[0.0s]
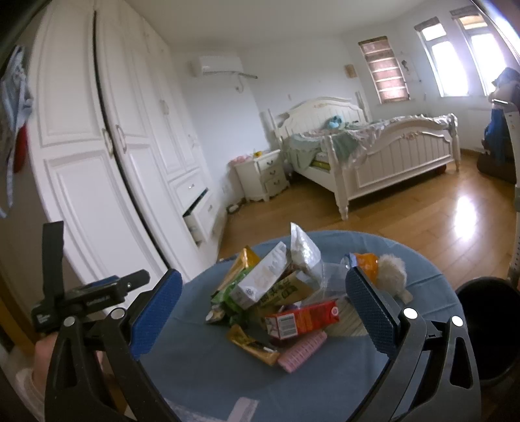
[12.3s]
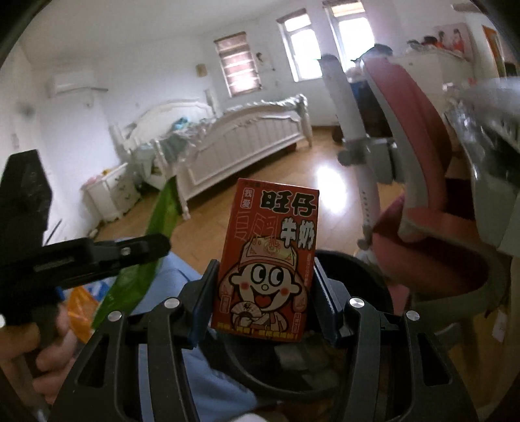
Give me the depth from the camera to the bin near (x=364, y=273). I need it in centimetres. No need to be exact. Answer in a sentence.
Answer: The distance between the lens and the bin near (x=364, y=273) is 30 cm.
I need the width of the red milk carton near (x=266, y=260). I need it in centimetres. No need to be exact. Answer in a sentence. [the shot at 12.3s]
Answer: Side to side, the width of the red milk carton near (x=266, y=260) is about 5 cm.
